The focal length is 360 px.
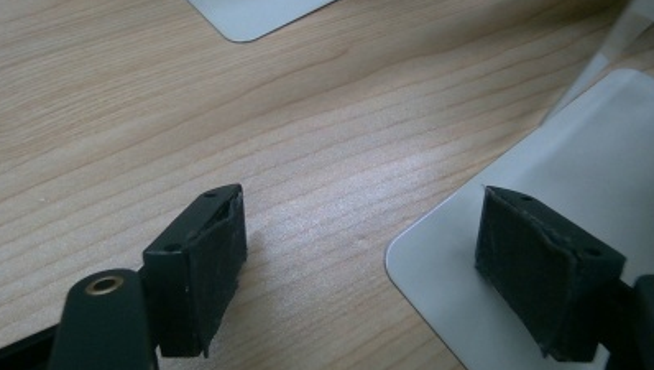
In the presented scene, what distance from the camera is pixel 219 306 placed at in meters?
0.075

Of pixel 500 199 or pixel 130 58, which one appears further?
pixel 130 58

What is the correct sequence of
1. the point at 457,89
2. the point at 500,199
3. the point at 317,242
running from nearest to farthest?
the point at 500,199 → the point at 317,242 → the point at 457,89

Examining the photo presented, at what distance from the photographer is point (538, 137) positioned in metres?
0.131

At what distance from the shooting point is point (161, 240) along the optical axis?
65 mm

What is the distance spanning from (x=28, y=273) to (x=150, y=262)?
0.230ft

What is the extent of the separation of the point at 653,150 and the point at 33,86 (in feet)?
0.768

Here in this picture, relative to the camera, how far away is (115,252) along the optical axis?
0.106 metres

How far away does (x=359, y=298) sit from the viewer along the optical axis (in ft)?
0.331

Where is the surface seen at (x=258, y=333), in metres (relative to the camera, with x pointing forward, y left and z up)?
(0.096, 0.018, -0.040)

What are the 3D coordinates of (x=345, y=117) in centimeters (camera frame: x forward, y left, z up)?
(13.4, -0.7, 2.5)

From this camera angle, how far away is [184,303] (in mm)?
63

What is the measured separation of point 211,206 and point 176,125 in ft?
0.211

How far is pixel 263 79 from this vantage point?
0.143 meters

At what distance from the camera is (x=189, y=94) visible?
0.138m

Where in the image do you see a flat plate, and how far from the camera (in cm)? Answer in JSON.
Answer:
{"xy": [439, 280], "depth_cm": 10.4}

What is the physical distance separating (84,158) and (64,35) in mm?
71
